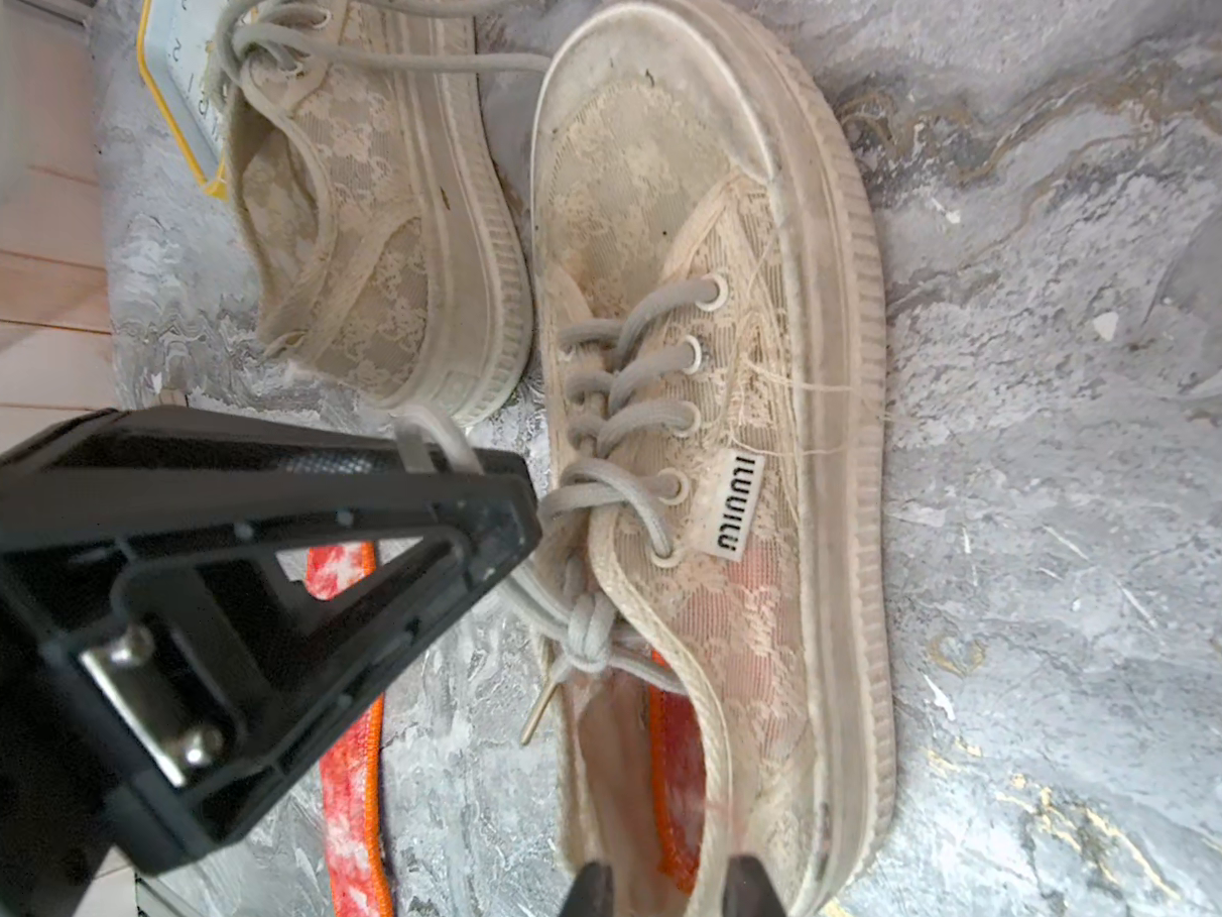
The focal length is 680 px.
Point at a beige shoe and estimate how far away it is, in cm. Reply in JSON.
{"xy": [703, 587], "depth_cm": 15.9}
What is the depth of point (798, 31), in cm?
20.5
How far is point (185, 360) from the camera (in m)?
0.494
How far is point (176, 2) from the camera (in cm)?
37.7
